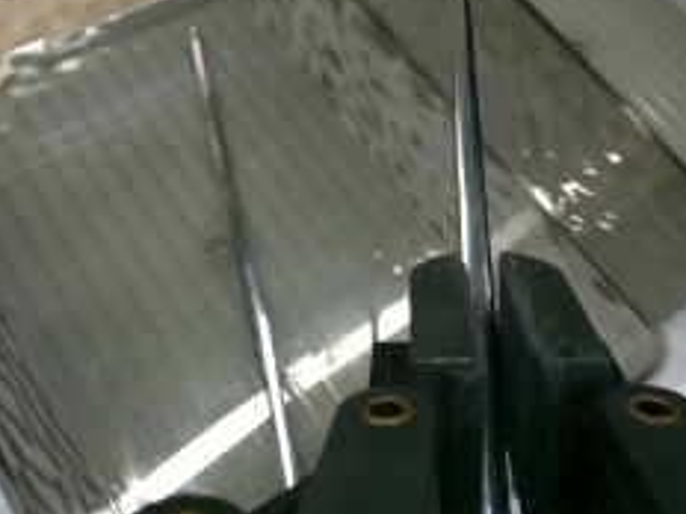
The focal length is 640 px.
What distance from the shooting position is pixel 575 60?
0.21 m

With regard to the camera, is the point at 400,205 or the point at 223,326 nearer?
the point at 223,326

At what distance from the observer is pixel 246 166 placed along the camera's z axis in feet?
0.89

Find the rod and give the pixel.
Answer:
[462,131]

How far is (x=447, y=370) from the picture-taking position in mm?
72

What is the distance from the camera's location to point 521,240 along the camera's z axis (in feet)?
0.85

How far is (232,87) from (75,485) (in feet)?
0.56

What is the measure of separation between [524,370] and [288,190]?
20.0 cm

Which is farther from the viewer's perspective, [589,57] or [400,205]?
[589,57]

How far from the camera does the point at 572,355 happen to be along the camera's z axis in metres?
0.07

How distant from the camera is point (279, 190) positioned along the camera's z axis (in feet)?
0.88

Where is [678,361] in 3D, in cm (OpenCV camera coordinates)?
(13.6, 4.3, 24.3)

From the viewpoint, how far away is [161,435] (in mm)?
225

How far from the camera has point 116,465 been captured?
0.722 feet

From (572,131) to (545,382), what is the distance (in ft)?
0.59

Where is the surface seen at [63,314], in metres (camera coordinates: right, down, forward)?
(-0.098, 0.021, 0.243)

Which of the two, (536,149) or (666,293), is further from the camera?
(536,149)

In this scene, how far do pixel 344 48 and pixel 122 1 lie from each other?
0.392ft
